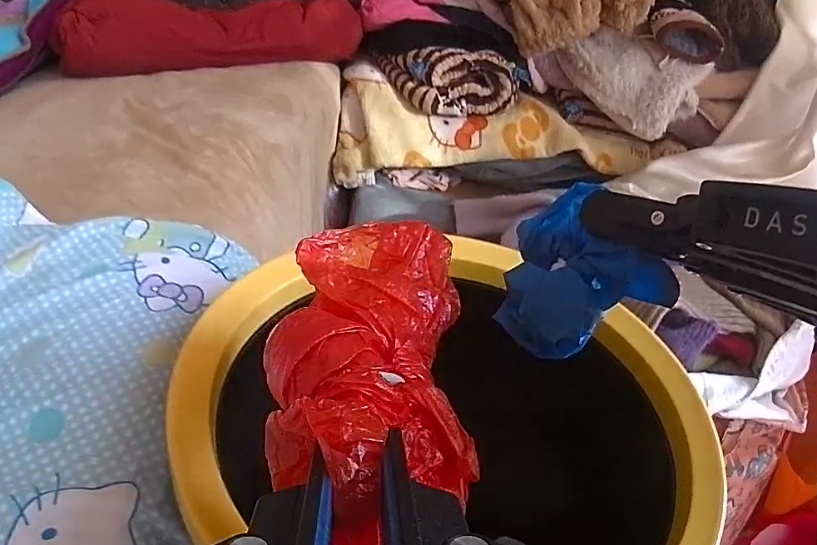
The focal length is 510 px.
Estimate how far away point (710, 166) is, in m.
0.643
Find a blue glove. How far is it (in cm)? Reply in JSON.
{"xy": [572, 297], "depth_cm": 19.3}
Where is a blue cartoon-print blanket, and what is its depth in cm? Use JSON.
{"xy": [2, 334], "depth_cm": 24.9}
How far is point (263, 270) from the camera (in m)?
0.279
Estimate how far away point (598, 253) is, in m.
0.186
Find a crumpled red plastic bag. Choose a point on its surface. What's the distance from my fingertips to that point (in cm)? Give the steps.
Where the fingertips would meet: pixel (350, 465), depth ≈ 13.1 cm
Crumpled red plastic bag: pixel (364, 359), depth ≈ 14.0 cm
Forward = object depth − fingertip depth = 14.0 − 13.1 = 0.9 cm
Right of the fingertips ≈ 0.4 cm
Down from the fingertips ≈ -2.7 cm
Total distance = √(forward² + right² + down²) = √(0.9² + 0.4² + (-2.7)²) = 2.9 cm
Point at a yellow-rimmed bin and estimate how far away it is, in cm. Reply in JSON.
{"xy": [705, 459], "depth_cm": 20.3}
